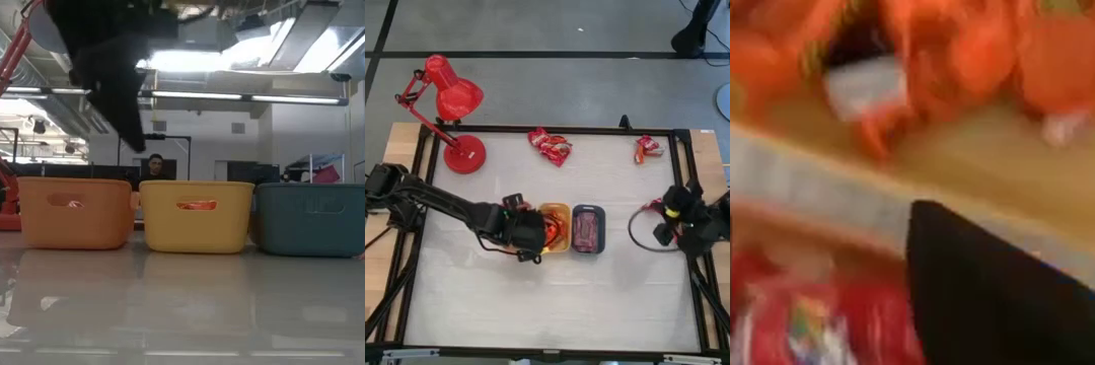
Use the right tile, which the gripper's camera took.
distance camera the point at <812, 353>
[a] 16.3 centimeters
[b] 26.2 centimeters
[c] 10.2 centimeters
[a]
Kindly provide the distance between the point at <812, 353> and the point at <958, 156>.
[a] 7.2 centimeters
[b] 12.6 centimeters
[a]
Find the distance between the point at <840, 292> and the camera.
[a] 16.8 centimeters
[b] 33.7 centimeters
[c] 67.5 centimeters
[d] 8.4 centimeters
[a]
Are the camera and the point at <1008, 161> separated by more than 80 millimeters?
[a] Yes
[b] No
[a]
